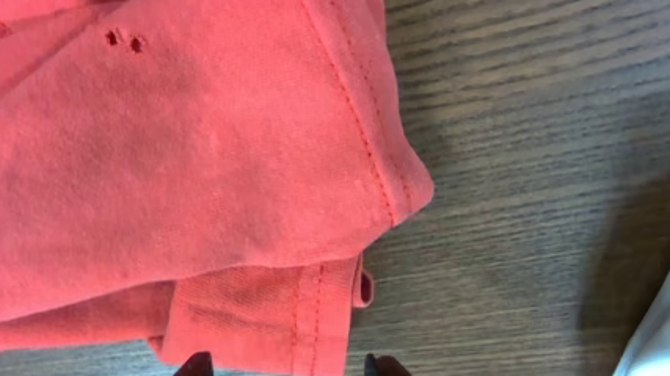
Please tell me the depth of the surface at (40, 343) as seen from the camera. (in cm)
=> 15.5
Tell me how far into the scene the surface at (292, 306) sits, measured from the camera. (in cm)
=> 13.5
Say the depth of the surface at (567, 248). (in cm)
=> 14.6
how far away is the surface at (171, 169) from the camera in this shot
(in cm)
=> 12.5
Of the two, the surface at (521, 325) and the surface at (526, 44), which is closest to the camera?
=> surface at (526, 44)
